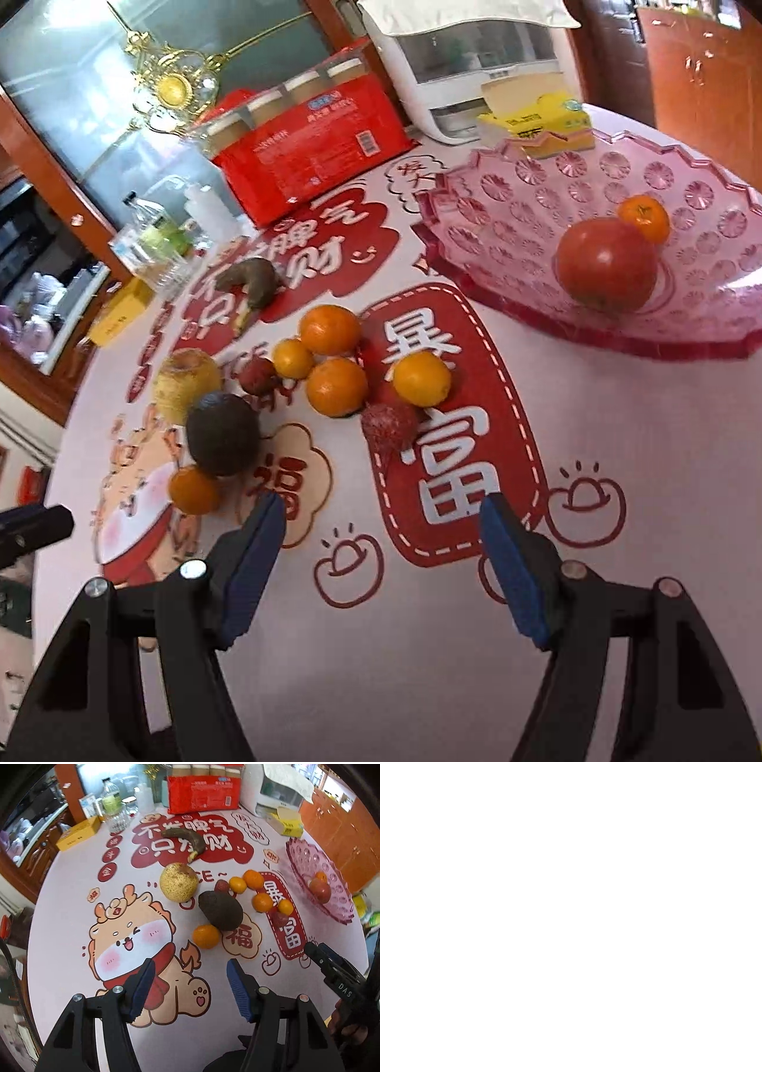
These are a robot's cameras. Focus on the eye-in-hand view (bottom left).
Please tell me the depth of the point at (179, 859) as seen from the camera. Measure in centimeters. About 31.0cm.
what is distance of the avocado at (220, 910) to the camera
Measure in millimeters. Estimated at 210mm.
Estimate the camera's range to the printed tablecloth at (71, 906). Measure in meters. Around 0.267m.
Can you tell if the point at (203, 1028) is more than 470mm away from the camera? no
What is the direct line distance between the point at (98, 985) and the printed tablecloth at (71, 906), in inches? Roughly 8.0in.
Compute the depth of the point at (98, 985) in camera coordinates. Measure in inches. About 8.2in.
